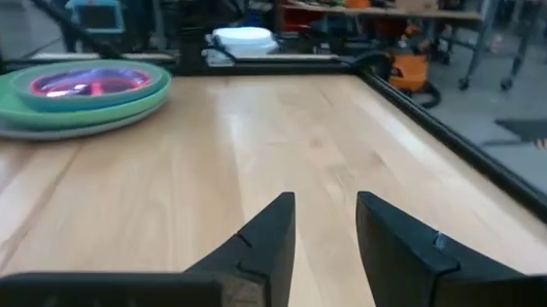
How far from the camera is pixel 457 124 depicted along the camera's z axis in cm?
265.3

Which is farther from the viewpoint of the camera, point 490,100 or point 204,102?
point 490,100

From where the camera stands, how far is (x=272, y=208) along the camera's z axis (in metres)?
0.09

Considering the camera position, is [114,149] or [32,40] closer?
[114,149]

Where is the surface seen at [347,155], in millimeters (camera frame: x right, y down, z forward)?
(98, 2, 438)

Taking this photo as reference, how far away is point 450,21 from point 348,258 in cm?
375.9

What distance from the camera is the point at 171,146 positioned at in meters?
0.44

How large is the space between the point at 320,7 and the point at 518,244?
3194mm

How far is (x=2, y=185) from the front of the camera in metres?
0.36

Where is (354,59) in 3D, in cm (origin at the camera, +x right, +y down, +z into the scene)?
(19.0, -22.0, 76.7)

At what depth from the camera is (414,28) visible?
10.676ft

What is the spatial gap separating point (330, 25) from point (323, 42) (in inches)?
16.30

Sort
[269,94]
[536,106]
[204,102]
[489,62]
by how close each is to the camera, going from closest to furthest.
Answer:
[204,102] < [269,94] < [536,106] < [489,62]

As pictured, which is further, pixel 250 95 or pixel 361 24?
pixel 361 24

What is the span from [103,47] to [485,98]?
3575 mm

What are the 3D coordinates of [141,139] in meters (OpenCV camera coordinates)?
(-0.175, -0.019, 0.454)

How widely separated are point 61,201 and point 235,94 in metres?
0.35

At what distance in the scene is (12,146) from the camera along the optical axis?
0.43 metres

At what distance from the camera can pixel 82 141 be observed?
17.52 inches

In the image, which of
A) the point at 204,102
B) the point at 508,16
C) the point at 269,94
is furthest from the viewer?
the point at 508,16

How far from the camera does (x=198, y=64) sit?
0.69m

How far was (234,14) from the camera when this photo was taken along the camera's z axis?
1.546 feet

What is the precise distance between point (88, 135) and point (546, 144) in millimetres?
3001
